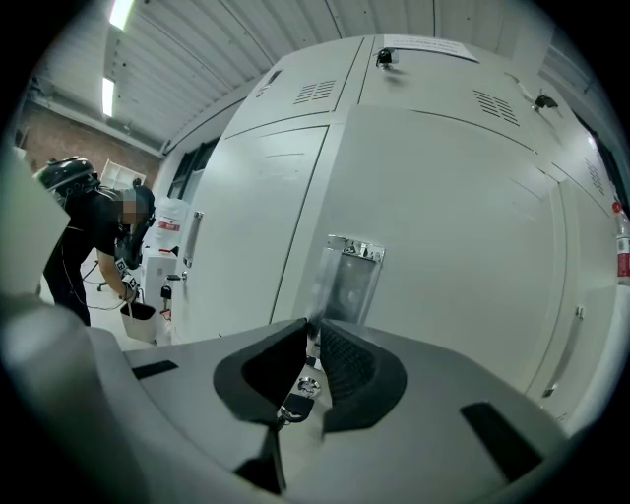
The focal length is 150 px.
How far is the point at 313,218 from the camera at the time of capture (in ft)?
0.493

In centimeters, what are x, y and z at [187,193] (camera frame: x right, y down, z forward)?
(-214.4, -92.6, 194.6)

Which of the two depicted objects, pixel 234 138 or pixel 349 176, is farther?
pixel 234 138

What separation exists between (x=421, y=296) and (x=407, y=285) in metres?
0.015

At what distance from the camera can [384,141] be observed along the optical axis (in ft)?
0.430

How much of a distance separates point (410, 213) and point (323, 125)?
6.31 inches

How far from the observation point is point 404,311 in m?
0.106

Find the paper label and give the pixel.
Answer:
(422,44)

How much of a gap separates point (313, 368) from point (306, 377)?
12 millimetres

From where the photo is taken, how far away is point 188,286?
0.232m

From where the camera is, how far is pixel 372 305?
11.6 cm

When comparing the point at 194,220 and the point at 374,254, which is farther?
the point at 194,220

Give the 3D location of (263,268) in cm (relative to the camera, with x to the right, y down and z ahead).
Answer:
(-6.0, 2.3, 16.5)

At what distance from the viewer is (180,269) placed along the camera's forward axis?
0.826 feet

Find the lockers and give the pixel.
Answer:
(463, 196)

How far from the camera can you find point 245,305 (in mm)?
169

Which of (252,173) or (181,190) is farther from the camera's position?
(181,190)

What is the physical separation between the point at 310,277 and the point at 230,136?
351mm

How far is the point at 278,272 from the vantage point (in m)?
0.157
